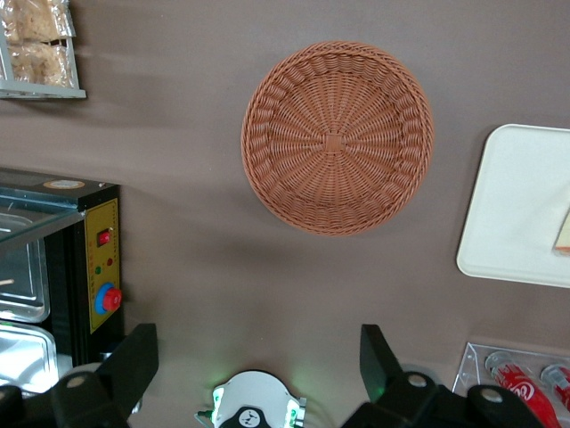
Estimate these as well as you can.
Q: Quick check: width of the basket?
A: 0.287 meters
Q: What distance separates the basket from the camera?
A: 0.565 meters
